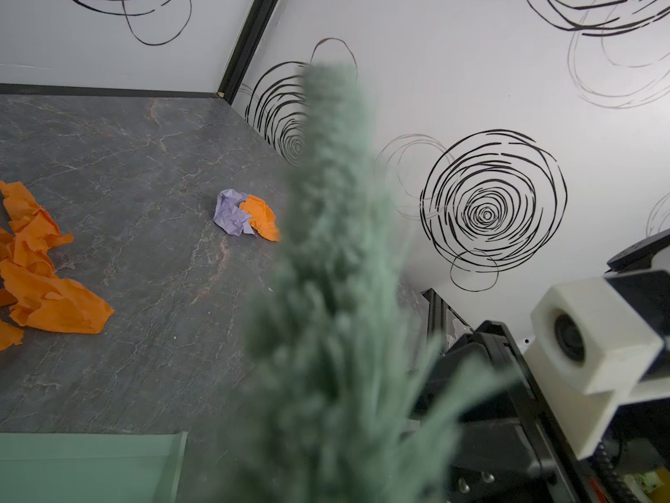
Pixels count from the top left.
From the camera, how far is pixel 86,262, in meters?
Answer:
The depth is 0.314 meters.
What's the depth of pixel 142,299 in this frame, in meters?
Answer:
It's about 0.323 meters away.
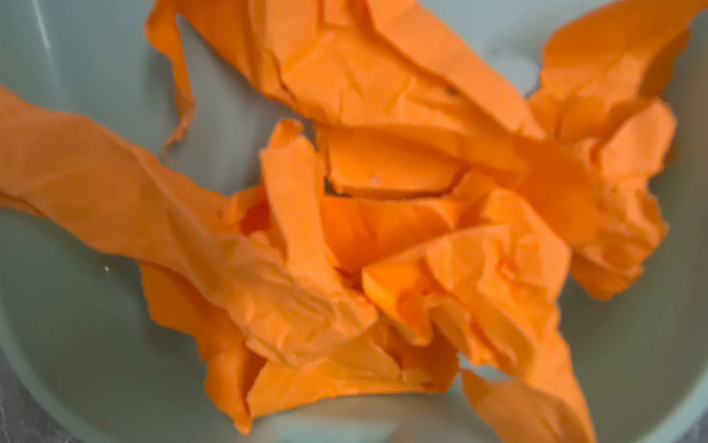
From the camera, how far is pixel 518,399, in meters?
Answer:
The depth is 0.068 meters.
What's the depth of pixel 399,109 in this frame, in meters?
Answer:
It's about 0.077 meters away.
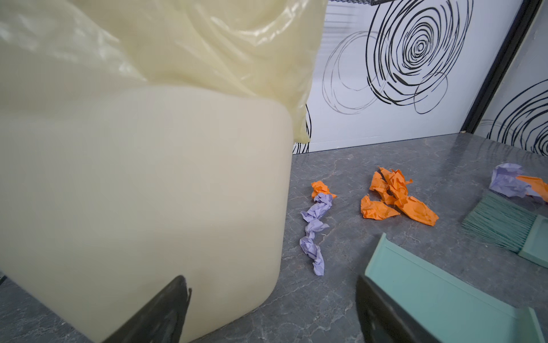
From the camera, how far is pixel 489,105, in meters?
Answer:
The depth is 0.646 meters.
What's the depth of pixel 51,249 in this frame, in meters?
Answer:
It's about 0.087 meters away.
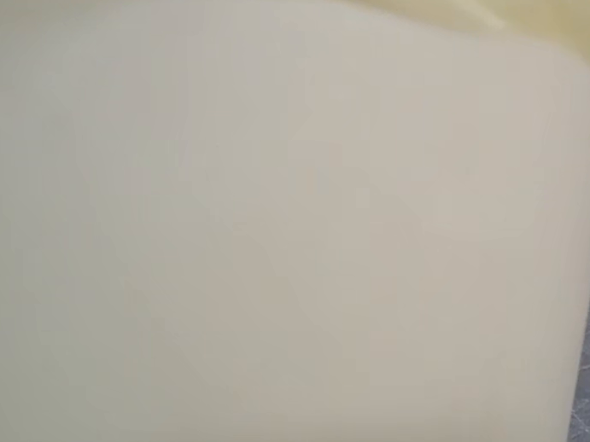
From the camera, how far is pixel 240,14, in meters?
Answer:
The depth is 0.080 meters.
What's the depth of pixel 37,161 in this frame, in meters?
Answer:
It's about 0.086 meters away.
